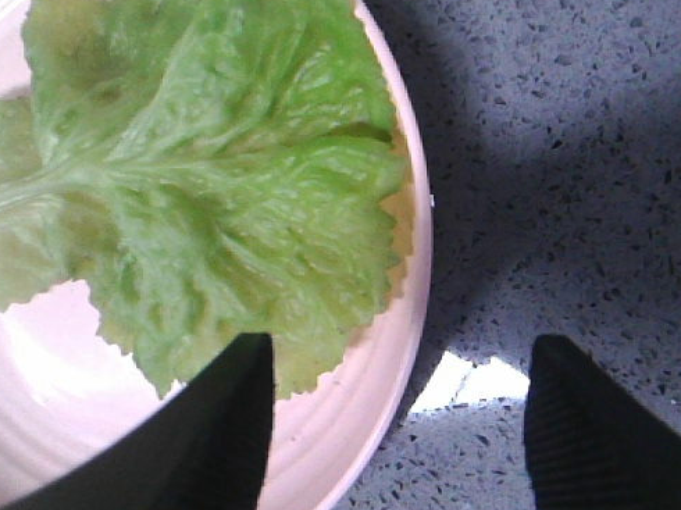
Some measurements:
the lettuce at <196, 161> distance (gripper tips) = 9 cm.
